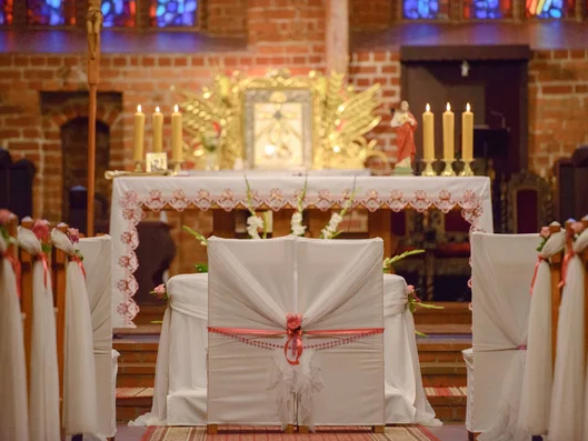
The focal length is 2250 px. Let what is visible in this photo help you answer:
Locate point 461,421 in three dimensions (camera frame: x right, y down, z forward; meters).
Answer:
(0.91, 1.09, 12.21)

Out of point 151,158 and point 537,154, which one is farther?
point 537,154

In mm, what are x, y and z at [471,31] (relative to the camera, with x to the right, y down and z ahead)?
(1615, -1716, 20411)

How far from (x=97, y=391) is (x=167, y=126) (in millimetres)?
9384

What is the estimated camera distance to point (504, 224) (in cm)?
1818

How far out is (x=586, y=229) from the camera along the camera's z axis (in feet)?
28.1

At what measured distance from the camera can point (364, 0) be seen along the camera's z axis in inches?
798

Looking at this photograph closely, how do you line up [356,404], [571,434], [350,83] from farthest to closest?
[350,83] > [356,404] > [571,434]

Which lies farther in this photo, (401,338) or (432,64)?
(432,64)

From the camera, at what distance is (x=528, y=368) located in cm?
936

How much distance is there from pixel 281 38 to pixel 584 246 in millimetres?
11159

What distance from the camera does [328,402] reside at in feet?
35.5

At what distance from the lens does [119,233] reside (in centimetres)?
1373

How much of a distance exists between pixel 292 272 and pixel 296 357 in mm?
406

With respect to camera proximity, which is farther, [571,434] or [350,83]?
[350,83]

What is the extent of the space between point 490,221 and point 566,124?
19.9 feet

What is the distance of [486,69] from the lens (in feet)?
65.6

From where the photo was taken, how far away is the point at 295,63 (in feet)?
64.0

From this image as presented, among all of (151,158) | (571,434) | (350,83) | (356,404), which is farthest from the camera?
(350,83)

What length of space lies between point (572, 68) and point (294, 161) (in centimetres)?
489

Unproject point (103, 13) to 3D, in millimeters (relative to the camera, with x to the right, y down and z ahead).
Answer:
(-1762, -1917, 20856)

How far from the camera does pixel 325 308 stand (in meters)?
10.8

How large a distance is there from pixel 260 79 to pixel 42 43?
16.3 ft
